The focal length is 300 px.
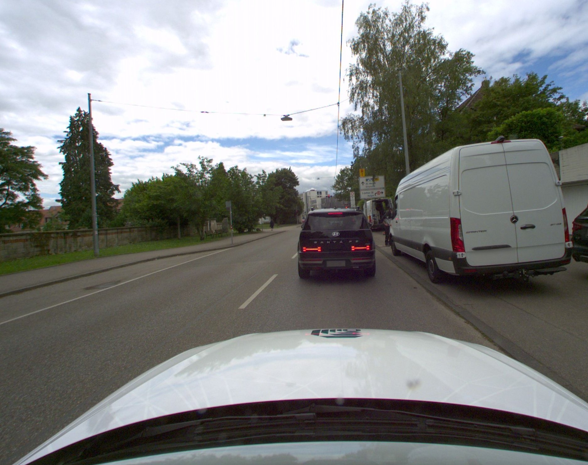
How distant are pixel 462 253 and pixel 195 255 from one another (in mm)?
14207

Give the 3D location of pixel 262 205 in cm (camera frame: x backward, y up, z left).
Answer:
(-3604, 320, 346)

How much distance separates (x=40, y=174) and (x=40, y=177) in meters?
0.40

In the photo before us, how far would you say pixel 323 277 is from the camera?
6.91m

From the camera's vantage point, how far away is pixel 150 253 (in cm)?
1774

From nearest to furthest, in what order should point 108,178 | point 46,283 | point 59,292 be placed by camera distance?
point 59,292 < point 46,283 < point 108,178

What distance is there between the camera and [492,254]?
15.4 ft

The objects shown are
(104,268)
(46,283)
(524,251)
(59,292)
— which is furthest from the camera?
(104,268)

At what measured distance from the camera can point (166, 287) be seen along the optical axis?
26.0 ft

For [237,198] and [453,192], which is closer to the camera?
[453,192]

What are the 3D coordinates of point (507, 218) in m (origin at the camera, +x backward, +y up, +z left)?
(-4.59, 0.22, -3.53)

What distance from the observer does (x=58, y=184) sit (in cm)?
4893

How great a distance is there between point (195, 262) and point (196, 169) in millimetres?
14274

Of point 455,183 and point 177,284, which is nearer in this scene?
point 455,183

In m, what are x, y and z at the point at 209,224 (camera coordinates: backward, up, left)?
(-43.18, 1.11, 11.16)

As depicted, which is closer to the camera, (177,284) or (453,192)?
(453,192)

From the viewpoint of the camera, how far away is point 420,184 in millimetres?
6600

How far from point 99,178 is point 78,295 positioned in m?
48.5

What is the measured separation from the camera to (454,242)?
16.1 ft

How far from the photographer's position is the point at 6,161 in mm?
42438

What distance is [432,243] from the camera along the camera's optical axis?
19.4 ft

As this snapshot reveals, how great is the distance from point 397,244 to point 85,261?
13886 millimetres

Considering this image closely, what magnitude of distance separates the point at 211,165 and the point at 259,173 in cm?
1276
